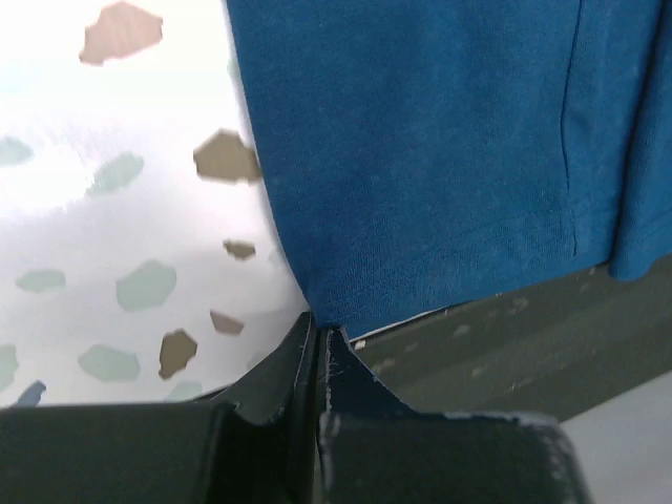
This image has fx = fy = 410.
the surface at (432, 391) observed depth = 188 mm
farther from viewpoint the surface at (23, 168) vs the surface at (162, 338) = the surface at (162, 338)
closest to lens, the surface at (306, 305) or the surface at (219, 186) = the surface at (219, 186)
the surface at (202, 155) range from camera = 114 mm
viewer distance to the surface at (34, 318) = 118 mm
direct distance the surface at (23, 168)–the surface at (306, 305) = 90 mm
